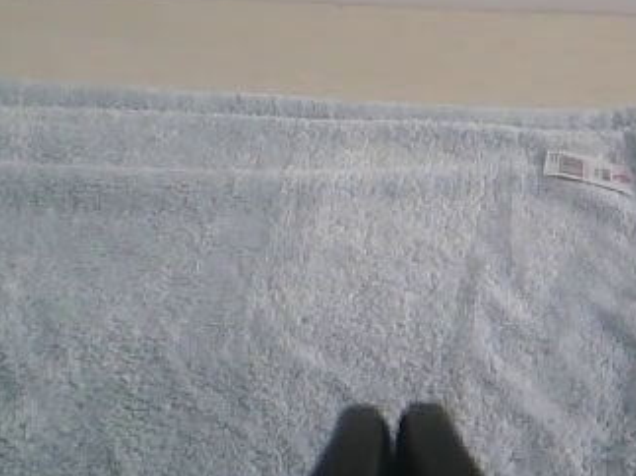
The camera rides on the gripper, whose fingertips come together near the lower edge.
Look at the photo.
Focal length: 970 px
How far into the scene is the towel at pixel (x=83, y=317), counting from the camera? Give it in centimetres.
approximately 39.2 centimeters
If I wanted my jaws lined up with the towel, how far would I slide sideways? Give it in centimetres.
left by 12.5 centimeters
